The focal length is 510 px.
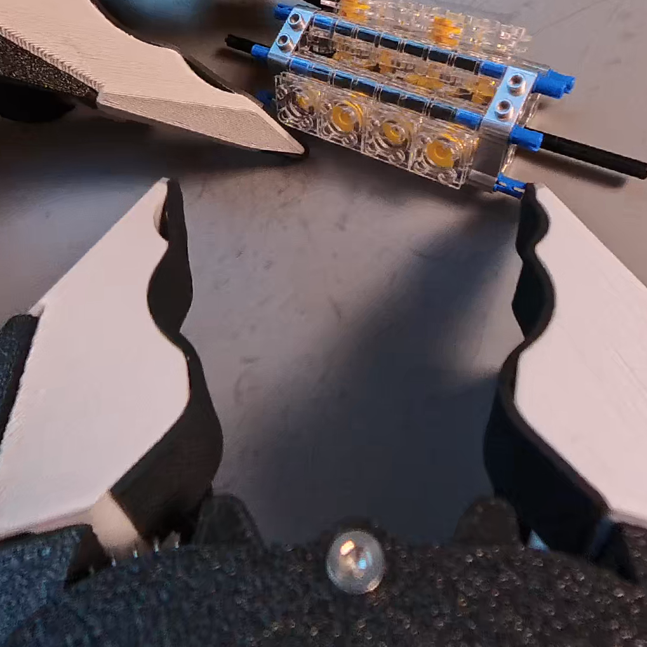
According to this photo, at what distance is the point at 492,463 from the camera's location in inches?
3.24

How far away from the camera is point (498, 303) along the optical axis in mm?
147

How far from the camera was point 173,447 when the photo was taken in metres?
0.072

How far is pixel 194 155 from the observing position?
7.37 inches

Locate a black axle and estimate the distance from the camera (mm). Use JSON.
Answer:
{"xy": [590, 152], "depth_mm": 133}

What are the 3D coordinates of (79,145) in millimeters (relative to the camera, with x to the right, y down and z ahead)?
(-99, -76, 206)

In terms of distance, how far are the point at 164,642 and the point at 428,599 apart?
0.97 inches

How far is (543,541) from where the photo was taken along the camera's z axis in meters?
0.076

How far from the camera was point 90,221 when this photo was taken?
7.86 inches

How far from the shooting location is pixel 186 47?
0.637ft

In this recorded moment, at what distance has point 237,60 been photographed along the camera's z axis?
0.608 ft

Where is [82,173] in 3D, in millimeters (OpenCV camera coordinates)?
(-96, -63, 204)
